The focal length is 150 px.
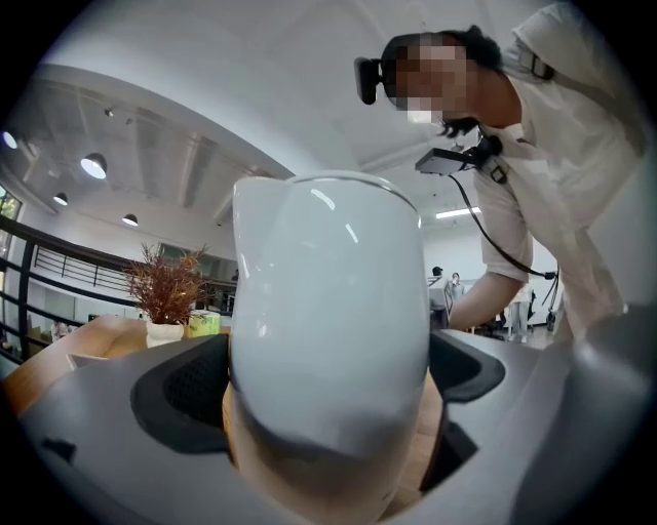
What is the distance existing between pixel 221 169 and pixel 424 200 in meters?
5.234

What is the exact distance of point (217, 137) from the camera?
96.2 centimetres

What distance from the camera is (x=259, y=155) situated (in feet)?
4.011

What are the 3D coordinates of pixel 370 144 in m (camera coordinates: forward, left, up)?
(2.374, -0.732, 2.144)

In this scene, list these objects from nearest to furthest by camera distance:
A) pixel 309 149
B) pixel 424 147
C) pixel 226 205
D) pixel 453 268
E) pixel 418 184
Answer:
pixel 309 149 → pixel 424 147 → pixel 418 184 → pixel 453 268 → pixel 226 205

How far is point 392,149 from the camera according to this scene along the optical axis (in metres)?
2.393

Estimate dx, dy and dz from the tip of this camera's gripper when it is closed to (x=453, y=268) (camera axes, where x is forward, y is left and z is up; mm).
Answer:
(3563, -3447, -126)

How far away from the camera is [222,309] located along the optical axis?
14.786ft

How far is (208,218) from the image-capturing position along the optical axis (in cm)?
485.6

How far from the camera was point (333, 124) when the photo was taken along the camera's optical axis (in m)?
2.099

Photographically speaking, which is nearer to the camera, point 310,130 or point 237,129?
point 237,129

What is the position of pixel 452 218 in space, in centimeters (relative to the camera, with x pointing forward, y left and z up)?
(348.0, -331.0, 116.2)

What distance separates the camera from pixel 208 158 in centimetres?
271.7

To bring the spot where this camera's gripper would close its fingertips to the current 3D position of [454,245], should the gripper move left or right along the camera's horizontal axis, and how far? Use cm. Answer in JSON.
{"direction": "right", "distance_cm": 356.9}

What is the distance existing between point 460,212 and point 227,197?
635.9cm

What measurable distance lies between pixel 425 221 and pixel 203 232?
24.724ft

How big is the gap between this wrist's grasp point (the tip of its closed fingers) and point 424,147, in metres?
3.231

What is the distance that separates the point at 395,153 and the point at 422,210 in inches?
82.21

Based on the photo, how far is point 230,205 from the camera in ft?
14.318

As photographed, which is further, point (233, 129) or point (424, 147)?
point (424, 147)

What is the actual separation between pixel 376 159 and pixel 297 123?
1.745 m

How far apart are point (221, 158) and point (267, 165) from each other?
2812 millimetres

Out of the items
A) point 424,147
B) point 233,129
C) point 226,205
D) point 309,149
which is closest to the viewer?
point 233,129

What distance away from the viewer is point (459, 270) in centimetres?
355.9

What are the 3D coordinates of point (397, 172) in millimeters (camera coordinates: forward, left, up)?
(2836, -1424, 1869)

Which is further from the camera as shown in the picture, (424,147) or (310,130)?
(424,147)
